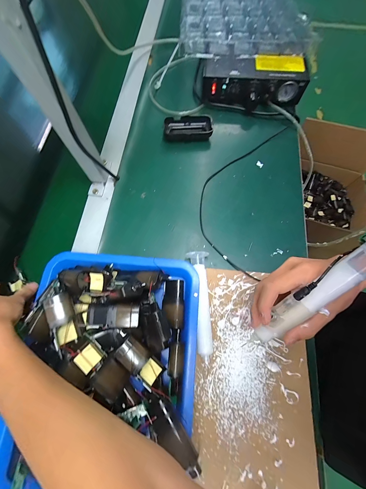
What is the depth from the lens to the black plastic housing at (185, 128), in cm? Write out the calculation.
Edges: (163, 129), (212, 128)
Actual span parallel to the image plane ≈ 11.4 cm
Apparent span = sqrt((212 - 163)^2 + (129 - 128)^2) = 49 px
Focal length ≈ 210 px
Depth = focal length * actual span / apparent span = 210 * 11.4 / 49 = 48.9 cm
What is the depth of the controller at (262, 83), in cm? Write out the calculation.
Edges: (201, 82), (309, 82)
Actual span parallel to the image plane ≈ 25.1 cm
Apparent span = 309 - 201 = 108 px
Depth = focal length * actual span / apparent span = 210 * 25.1 / 108 = 48.8 cm
